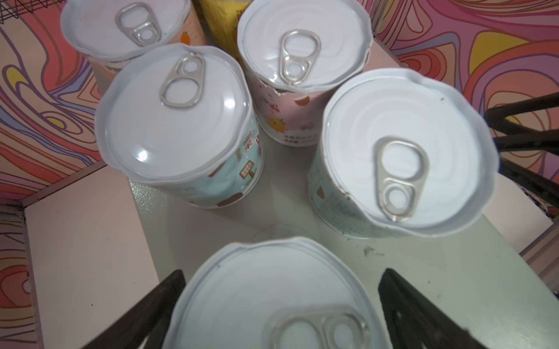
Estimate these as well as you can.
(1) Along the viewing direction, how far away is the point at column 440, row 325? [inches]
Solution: roughly 2.5 in
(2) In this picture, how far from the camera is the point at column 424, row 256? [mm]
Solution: roughly 128 mm
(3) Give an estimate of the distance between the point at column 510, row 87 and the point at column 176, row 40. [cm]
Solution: roughly 71.2 cm
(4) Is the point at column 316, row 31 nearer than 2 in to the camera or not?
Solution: no
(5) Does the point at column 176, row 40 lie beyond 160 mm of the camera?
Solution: no
